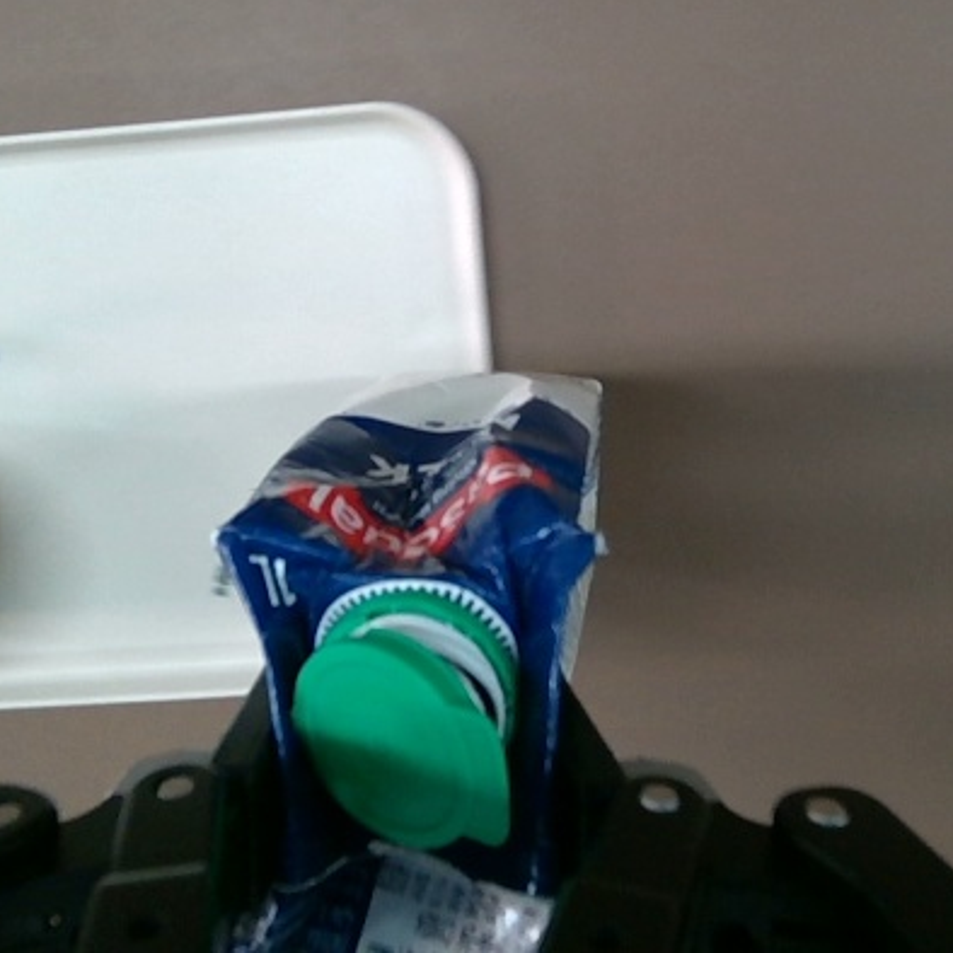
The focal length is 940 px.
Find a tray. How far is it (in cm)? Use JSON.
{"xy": [124, 310], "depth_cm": 35.5}
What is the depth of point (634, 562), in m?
0.367
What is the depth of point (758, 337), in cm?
35.0
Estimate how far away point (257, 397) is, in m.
0.360
